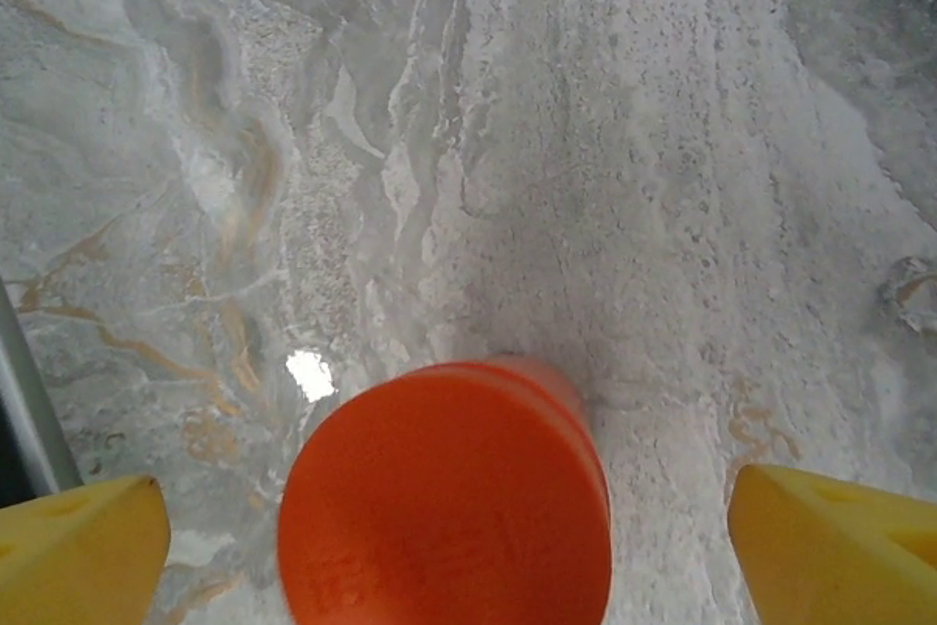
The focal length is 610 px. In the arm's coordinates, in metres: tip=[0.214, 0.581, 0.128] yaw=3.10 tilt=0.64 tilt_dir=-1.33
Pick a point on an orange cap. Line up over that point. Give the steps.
Orange cap: at (445, 518)
Where the gripper would land: (448, 499)
Offset right in the picture ≈ 0.001 m
Offset up in the picture ≈ -0.002 m
Picture right, in the arm's axes = (cos(yaw), sin(yaw)) = (cos(3.10), sin(3.10)) = (-0.999, 0.042)
Picture up, in the arm's axes = (-sin(yaw), cos(yaw)) = (-0.042, -0.999)
Move = offset right × picture right + offset up × picture up = 0.001 × (-0.999, 0.042) + (-0.002) × (-0.042, -0.999) = (-0.001, 0.002) m
Goal = tip + move = (0.214, 0.581) + (-0.001, 0.002) = (0.213, 0.583) m
Length of the move = √((-0.001)² + 0.002²) = 0.002 m
Lined up already (within 0.02 m)? 0.002 < 0.02, so yes
